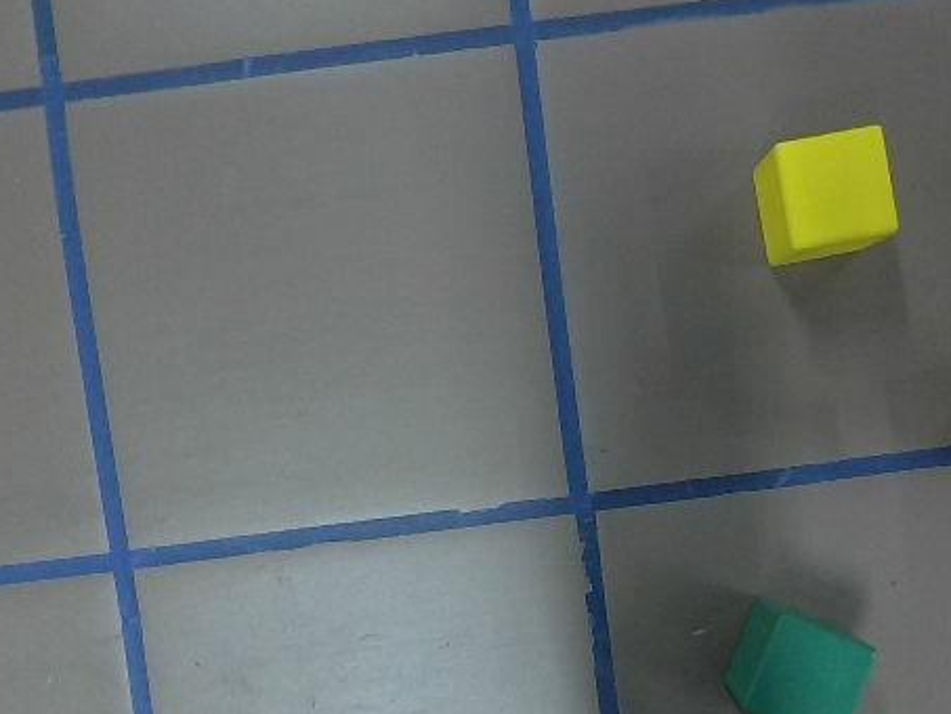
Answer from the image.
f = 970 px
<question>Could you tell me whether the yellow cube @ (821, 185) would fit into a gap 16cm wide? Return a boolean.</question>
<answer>True</answer>
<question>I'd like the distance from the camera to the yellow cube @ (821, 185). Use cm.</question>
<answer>It's roughly 44.5cm from the lens.</answer>
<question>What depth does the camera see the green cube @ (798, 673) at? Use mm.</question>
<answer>Around 453mm.</answer>
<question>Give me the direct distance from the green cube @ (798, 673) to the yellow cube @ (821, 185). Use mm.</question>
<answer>They're about 225mm apart.</answer>
